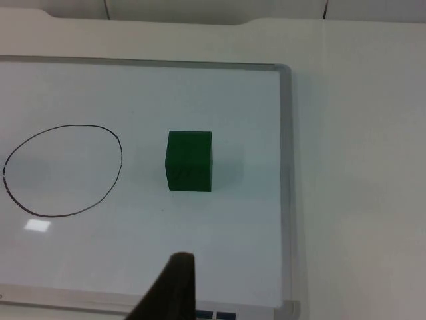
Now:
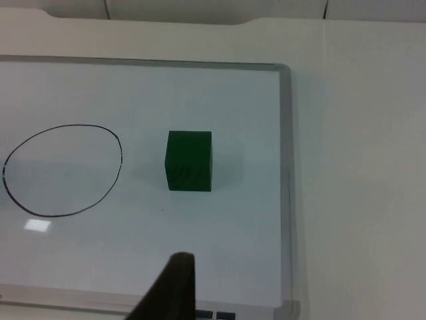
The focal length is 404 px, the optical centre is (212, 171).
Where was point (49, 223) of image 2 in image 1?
[49, 223]
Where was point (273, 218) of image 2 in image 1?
[273, 218]
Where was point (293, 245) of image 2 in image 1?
[293, 245]
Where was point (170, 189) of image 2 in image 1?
[170, 189]
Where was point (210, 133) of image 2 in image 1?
[209, 133]
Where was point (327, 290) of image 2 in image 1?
[327, 290]
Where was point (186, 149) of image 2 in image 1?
[186, 149]
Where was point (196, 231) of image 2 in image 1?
[196, 231]
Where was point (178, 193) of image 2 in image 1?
[179, 193]
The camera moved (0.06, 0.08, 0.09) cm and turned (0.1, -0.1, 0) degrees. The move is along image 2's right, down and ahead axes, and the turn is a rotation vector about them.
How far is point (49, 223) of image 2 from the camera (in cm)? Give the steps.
Match in image 1: (49, 223)
Lens distortion: small
Without the rotation = (49, 223) rotated by (-0.1, 0.1, 0) degrees = (50, 224)
Parallax in x = 50 - 49 = 1 px, too small to triangulate
Estimated depth: about 45.0 cm
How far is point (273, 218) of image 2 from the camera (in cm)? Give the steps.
Match in image 1: (273, 218)
Lens distortion: small
Without the rotation = (273, 218) rotated by (-0.1, 0.1, 0) degrees = (274, 219)
Parallax in x = 274 - 273 = 1 px, too small to triangulate
Estimated depth: about 44.1 cm
